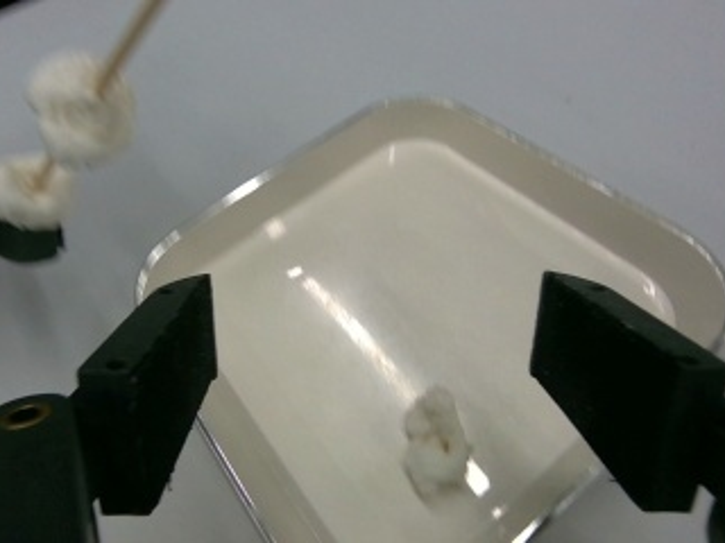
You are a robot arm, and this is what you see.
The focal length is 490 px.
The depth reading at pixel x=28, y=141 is 11 inches.
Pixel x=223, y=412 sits 6 inches from the camera.
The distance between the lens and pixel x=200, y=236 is 7 inches.
